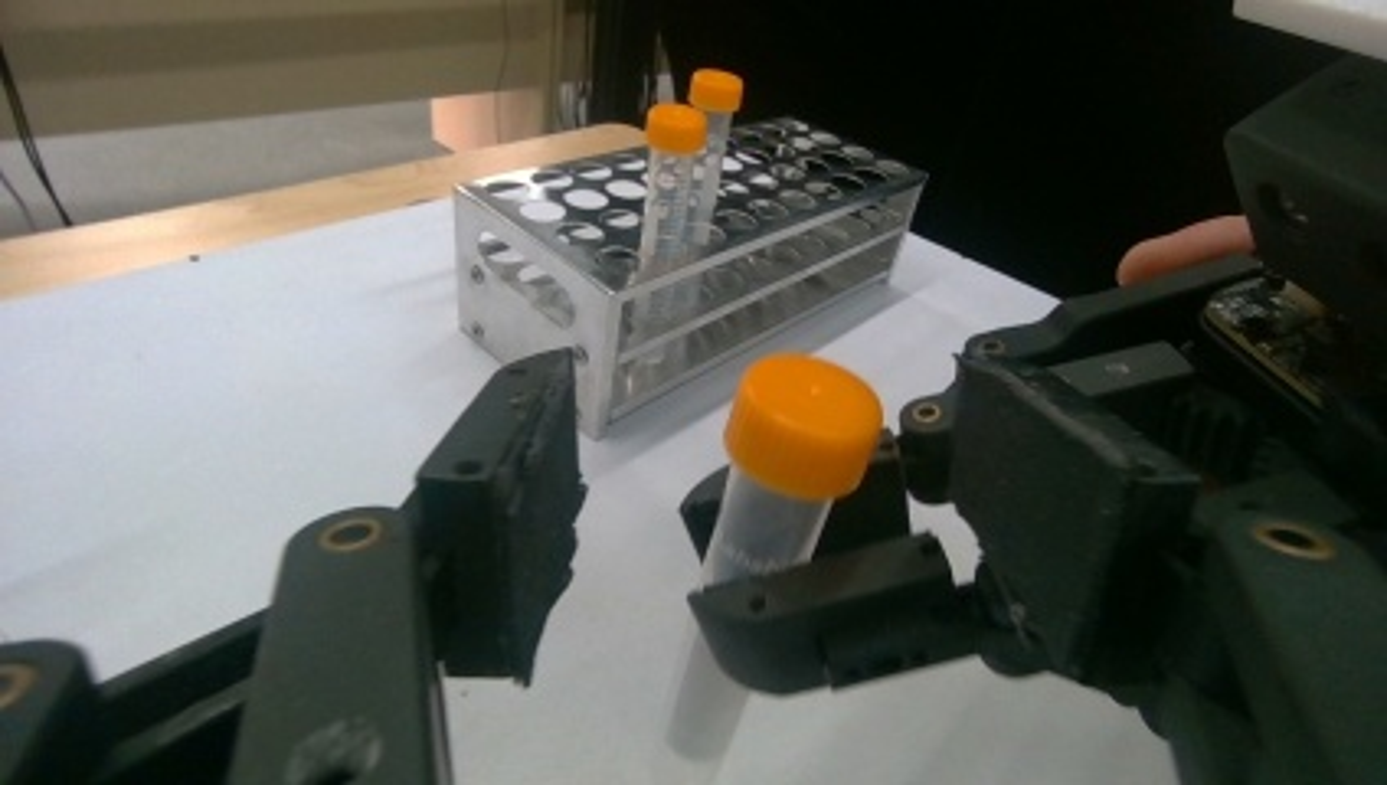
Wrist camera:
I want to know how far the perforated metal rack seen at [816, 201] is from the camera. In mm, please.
349 mm
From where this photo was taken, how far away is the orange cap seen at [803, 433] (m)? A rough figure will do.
0.10 m
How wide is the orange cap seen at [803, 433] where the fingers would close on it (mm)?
19 mm
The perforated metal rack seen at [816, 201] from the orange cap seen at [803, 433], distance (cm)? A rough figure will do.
28 cm
